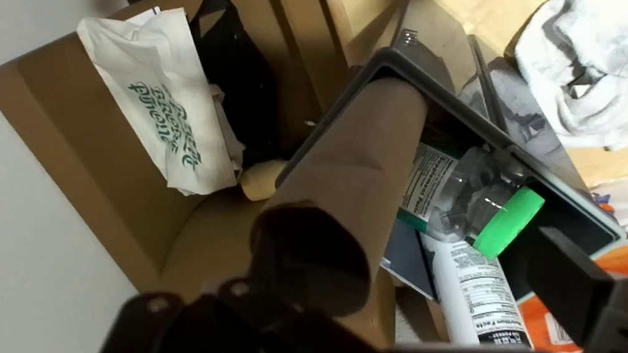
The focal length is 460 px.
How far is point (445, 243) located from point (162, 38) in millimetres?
768

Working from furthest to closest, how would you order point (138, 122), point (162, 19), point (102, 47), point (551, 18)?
point (138, 122), point (102, 47), point (162, 19), point (551, 18)

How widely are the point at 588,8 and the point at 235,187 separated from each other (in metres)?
0.922

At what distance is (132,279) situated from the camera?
1149mm

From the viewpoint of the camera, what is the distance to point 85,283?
3.448 ft

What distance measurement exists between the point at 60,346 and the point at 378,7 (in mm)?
925

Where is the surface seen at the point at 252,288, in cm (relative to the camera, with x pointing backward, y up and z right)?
(-11.5, -2.8, -1.6)

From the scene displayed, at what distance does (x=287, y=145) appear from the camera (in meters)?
1.063

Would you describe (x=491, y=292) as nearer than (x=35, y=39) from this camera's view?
Yes

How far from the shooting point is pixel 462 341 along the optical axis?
0.287 meters

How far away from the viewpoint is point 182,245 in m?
1.159

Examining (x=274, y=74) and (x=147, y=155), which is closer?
(x=274, y=74)

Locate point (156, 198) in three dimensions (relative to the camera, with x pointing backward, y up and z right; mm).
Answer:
(-1162, -57, -397)

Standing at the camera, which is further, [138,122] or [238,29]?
[138,122]

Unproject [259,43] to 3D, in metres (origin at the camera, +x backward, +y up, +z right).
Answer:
(-0.960, 0.275, -0.113)

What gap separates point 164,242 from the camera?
1.148 meters

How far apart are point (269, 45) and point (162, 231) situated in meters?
0.538

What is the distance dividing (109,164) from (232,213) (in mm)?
308

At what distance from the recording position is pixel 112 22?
100.3 cm

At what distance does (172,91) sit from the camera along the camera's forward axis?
96.4 cm

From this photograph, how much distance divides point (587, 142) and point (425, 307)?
20.10 inches

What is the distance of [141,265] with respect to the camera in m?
1.113

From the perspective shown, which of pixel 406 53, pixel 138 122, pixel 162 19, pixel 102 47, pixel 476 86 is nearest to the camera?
pixel 406 53
